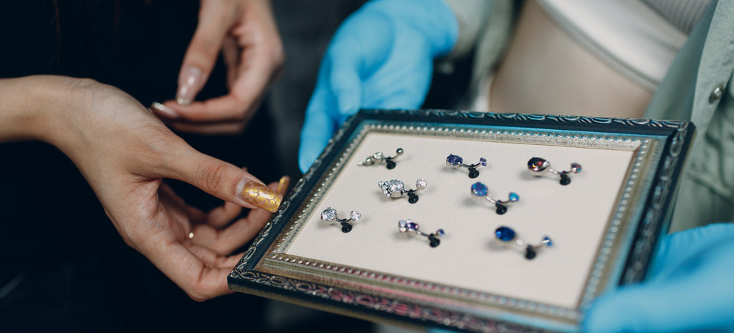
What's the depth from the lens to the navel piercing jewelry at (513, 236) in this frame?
18.6 centimeters
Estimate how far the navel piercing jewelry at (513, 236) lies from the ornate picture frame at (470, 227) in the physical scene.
2.0 centimeters
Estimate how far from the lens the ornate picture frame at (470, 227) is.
20.3 centimeters
